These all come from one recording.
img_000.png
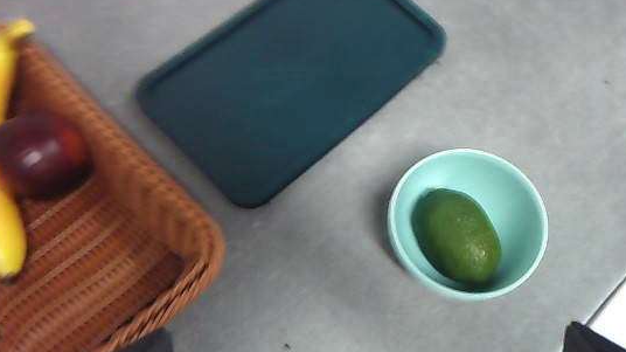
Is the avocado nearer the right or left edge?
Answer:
right
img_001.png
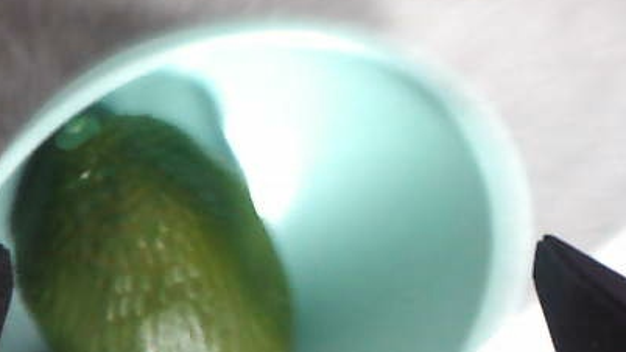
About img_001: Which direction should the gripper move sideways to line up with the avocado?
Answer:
left
